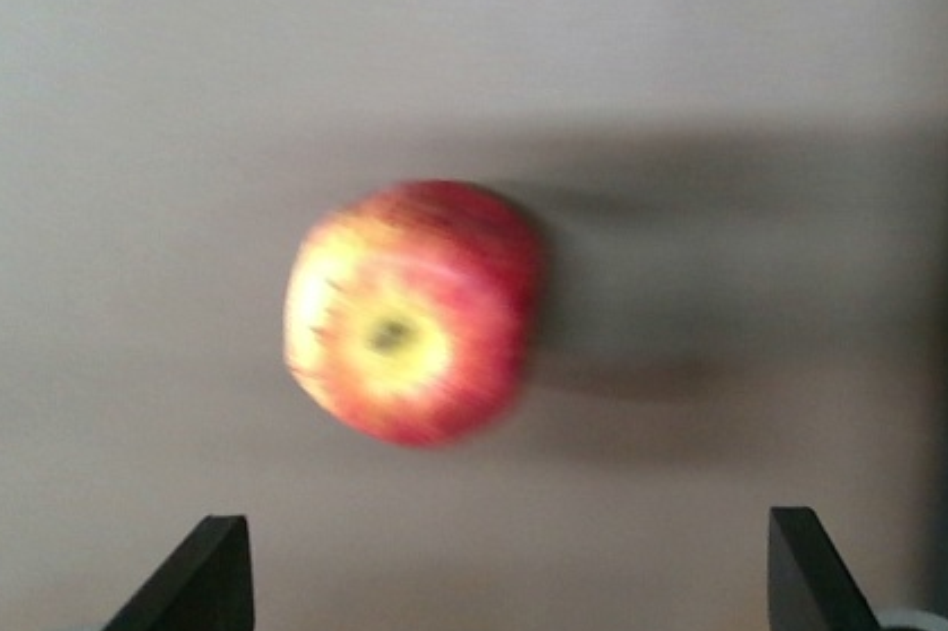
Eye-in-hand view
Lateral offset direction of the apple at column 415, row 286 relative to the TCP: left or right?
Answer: Should be left.
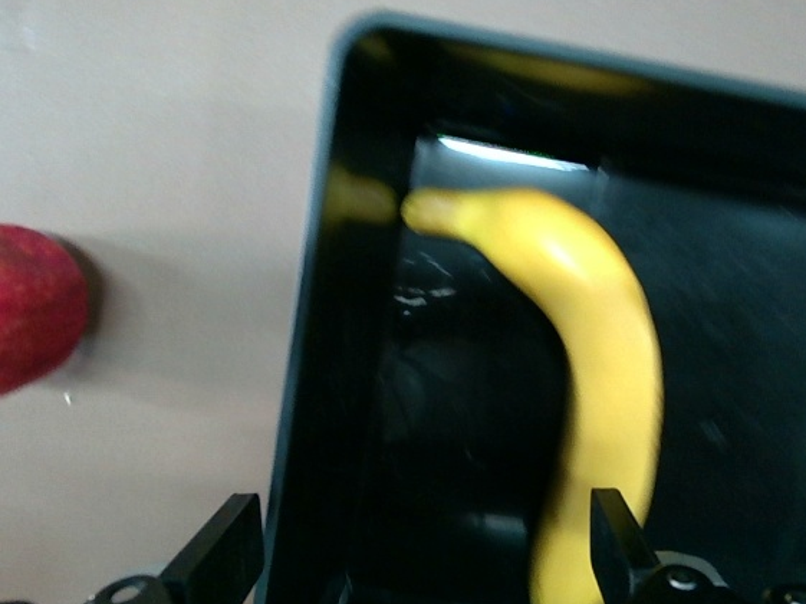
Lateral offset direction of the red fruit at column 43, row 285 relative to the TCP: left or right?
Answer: Should be left.
